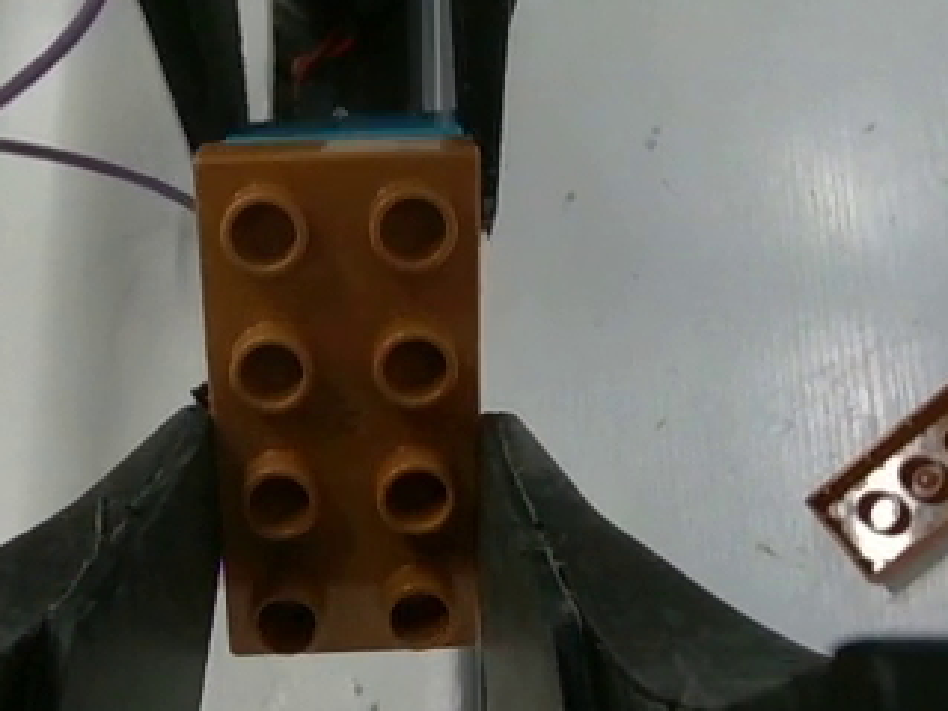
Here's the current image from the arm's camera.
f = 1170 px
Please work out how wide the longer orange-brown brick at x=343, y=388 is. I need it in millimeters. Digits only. 31
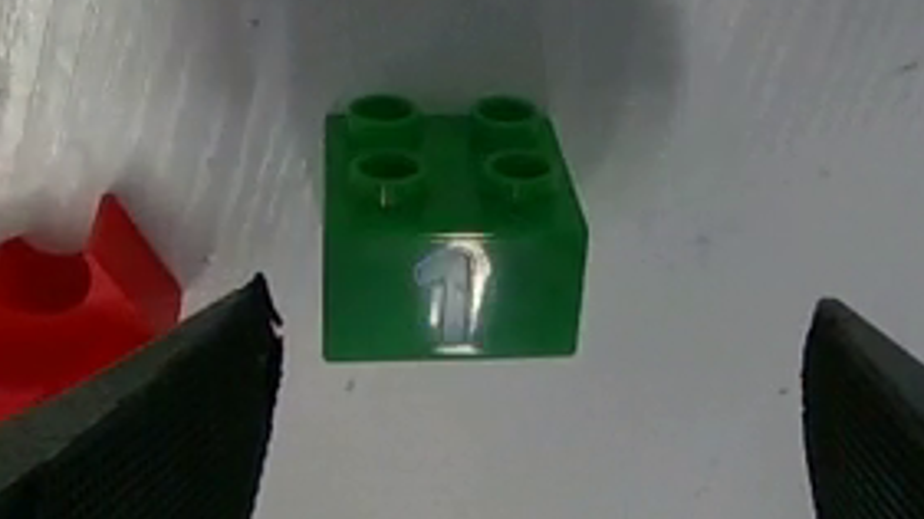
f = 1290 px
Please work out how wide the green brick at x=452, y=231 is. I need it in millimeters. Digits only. 31
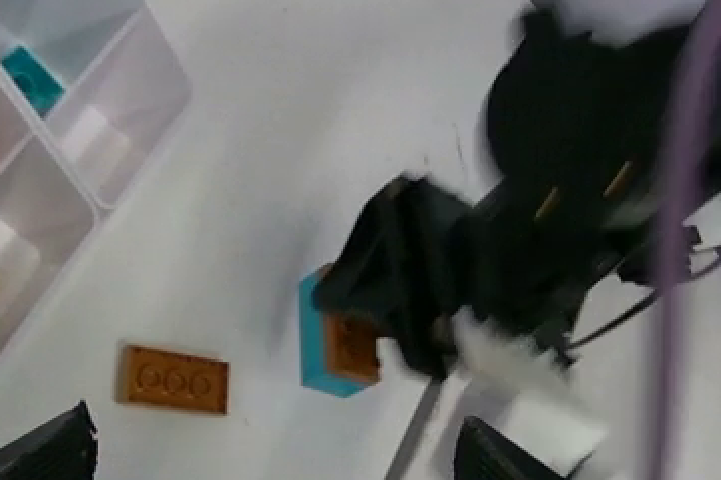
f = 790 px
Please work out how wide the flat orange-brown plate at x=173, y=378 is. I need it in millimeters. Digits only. 32
